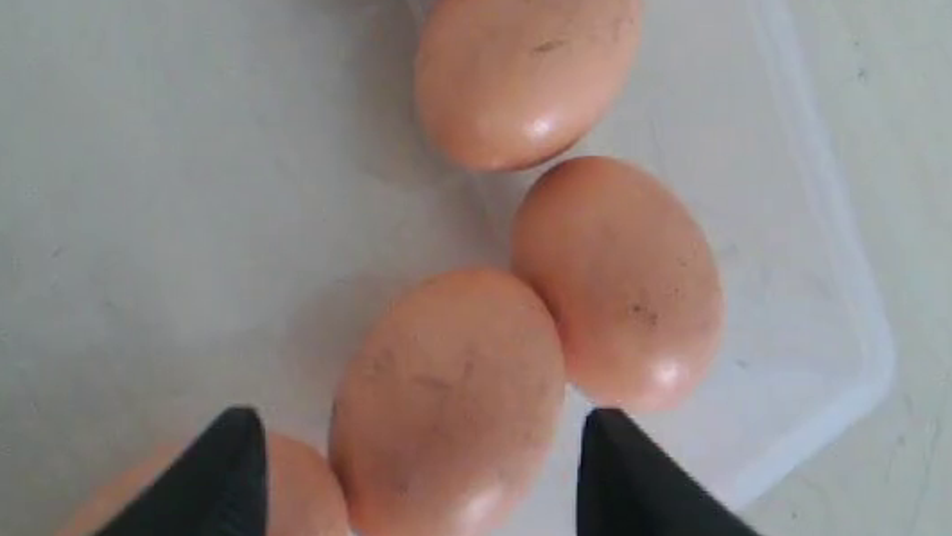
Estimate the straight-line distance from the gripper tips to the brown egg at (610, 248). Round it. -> 8 centimetres
